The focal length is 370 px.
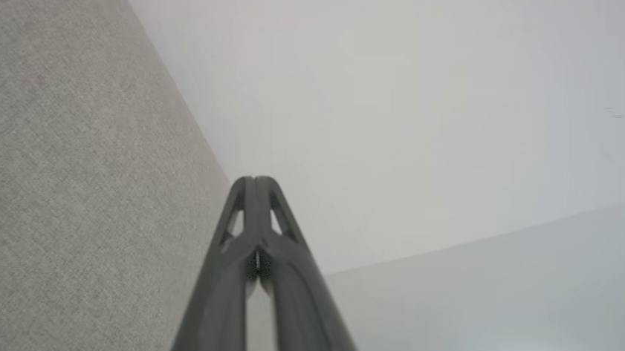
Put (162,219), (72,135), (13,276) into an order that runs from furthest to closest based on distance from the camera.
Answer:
(162,219), (72,135), (13,276)

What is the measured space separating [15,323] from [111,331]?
62 mm

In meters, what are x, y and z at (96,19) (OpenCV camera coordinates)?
(-0.181, -0.131, 0.271)

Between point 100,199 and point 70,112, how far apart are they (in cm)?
6.0

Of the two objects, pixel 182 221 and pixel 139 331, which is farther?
pixel 182 221

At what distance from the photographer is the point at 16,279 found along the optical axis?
15.8cm

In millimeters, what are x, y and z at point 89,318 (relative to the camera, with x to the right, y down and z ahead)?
(-124, 81, 196)

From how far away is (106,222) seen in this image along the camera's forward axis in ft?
0.728

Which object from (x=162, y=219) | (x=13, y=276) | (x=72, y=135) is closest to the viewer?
(x=13, y=276)

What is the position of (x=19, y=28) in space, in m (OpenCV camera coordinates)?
(-0.177, -0.088, 0.187)

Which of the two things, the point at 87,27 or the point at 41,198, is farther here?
the point at 87,27

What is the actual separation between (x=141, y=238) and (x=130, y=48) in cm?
18.5

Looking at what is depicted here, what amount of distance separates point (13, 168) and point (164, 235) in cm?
13.3

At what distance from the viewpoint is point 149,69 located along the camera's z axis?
0.340 metres

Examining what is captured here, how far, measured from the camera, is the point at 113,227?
226 millimetres

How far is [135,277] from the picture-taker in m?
0.238

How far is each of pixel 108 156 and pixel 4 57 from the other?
0.292ft

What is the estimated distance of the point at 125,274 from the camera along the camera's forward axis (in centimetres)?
22.9

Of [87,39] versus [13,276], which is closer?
[13,276]

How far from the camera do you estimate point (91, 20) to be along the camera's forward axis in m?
0.264

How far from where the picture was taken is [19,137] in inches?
6.75

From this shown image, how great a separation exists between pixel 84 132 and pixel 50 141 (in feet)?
0.102

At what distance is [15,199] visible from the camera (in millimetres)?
163
